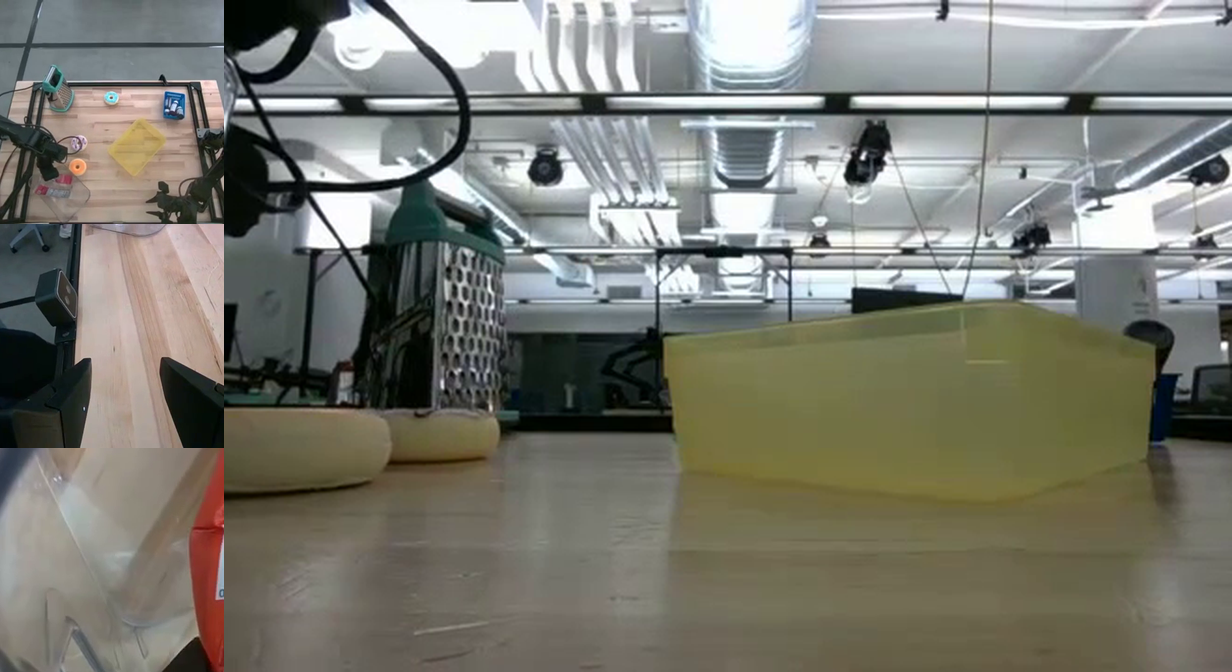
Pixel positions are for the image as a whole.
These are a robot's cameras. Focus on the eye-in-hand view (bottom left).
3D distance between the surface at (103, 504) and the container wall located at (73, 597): 5.0 cm
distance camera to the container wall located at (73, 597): 16.9 cm
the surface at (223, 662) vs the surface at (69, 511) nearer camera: The surface at (223, 662)
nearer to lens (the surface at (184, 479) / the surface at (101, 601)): The surface at (184, 479)
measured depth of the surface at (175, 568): 17.7 cm
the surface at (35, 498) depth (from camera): 13.7 cm
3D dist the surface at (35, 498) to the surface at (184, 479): 6.3 cm
